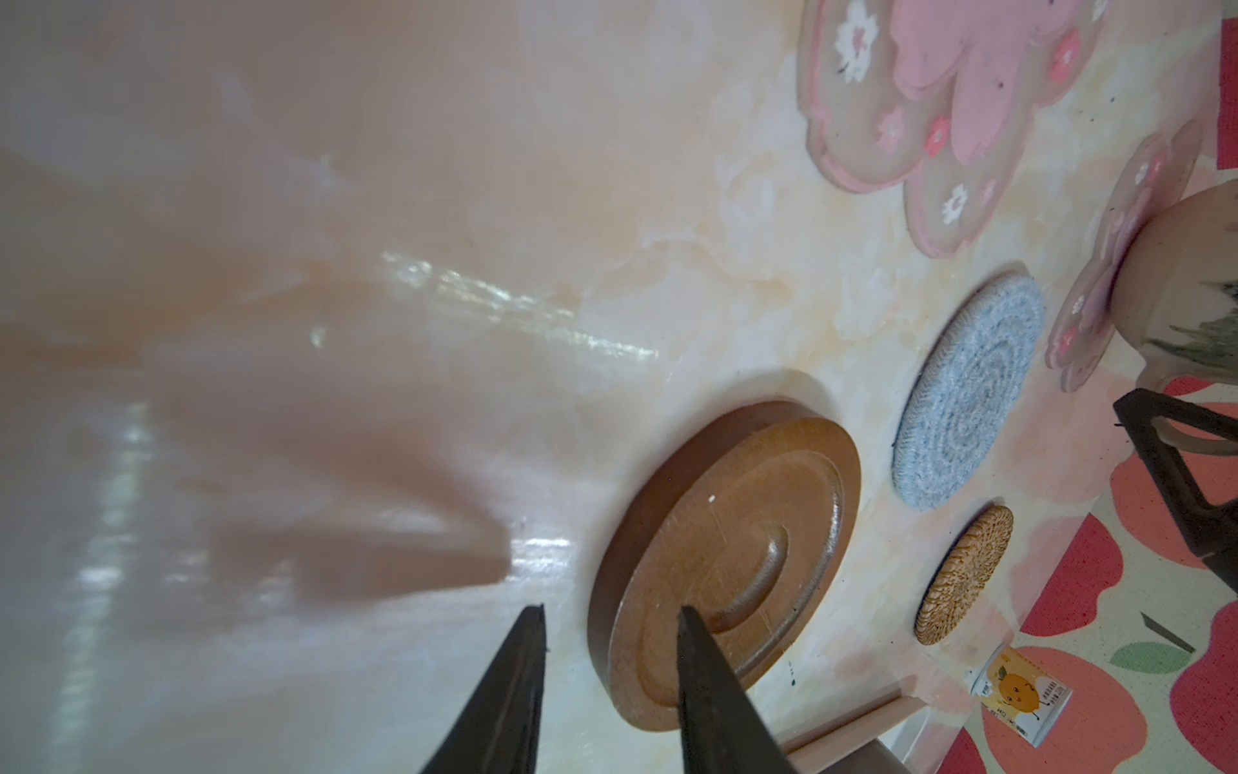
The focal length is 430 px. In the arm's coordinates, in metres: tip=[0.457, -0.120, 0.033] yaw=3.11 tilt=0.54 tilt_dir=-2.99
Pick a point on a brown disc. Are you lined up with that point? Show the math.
Brown disc: pixel (732, 536)
Going straight down, the gripper lands at: (564, 564)
Error right in the image ≈ 0.052 m
Error up in the image ≈ -0.008 m (measured parallel to the ground, though from here the point appears above the landing spot)
Image right, in the arm's axes = (cos(yaw), sin(yaw)) = (cos(3.11), sin(3.11)) = (-1.000, 0.032)
Image up, in the arm's axes = (-sin(yaw), cos(yaw)) = (-0.032, -1.000)
Move = error right × image right + error up × image up = 0.052 × (-1.000, 0.032) + (-0.008) × (-0.032, -1.000) = (-0.052, 0.010) m
Goal = tip + move = (0.457, -0.120) + (-0.052, 0.010) = (0.405, -0.110) m
Length of the move = √((-0.052)² + 0.010²) = 0.053 m
Lined up (within 0.02 m)? 0.053 ≥ 0.02, so no
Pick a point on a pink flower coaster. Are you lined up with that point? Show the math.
Pink flower coaster: pixel (926, 79)
Going straight down, the gripper lands at: (564, 564)
Error right in the image ≈ 0.111 m
Error up in the image ≈ 0.110 m
Image right, in the arm's axes = (cos(yaw), sin(yaw)) = (cos(3.11), sin(3.11)) = (-1.000, 0.032)
Image up, in the arm's axes = (-sin(yaw), cos(yaw)) = (-0.032, -1.000)
Move = error right × image right + error up × image up = 0.111 × (-1.000, 0.032) + 0.110 × (-0.032, -1.000) = (-0.115, -0.106) m
Goal = tip + move = (0.457, -0.120) + (-0.115, -0.106) = (0.342, -0.226) m
Length of the move = √((-0.115)² + (-0.106)²) = 0.156 m
Lined up (within 0.02 m)? 0.156 ≥ 0.02, so no
